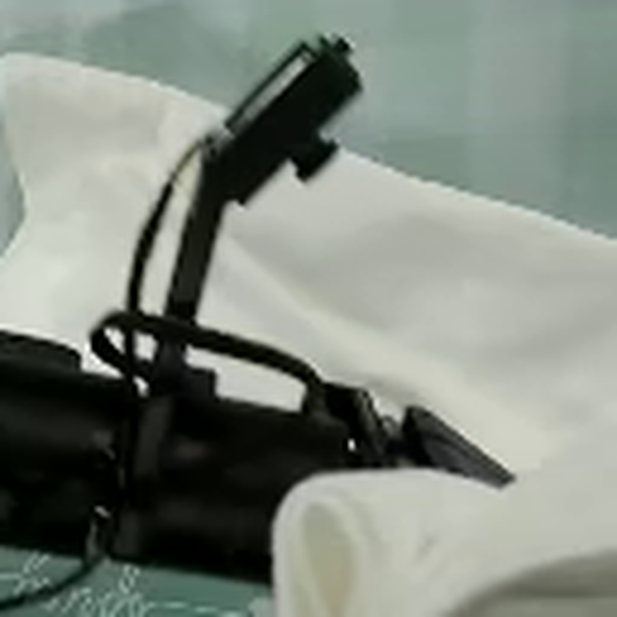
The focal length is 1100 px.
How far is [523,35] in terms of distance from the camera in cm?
44.8

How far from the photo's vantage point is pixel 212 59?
53.7cm

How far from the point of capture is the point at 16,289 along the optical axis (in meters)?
0.594

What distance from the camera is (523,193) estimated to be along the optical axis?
0.441 meters

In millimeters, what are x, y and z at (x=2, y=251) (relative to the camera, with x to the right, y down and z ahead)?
(-165, -30, 603)

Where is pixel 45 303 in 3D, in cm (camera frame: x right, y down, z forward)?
(-13.9, -0.2, 58.7)

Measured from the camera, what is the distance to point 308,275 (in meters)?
0.496

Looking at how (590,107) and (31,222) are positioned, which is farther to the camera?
(31,222)

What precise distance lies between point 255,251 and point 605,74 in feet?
0.552

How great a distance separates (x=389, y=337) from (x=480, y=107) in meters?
0.102

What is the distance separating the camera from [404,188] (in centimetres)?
47.2

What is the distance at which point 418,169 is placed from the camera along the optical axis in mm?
468

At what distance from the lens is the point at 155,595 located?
53.6 centimetres

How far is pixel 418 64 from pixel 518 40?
0.146 feet

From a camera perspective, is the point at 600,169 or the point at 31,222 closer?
the point at 600,169

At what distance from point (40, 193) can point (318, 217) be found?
0.177 metres

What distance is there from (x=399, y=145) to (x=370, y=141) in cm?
1.5

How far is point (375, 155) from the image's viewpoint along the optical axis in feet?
1.578

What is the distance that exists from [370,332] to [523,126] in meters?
0.107

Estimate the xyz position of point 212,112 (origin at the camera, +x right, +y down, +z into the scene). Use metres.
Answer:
(-0.045, -0.092, 0.534)
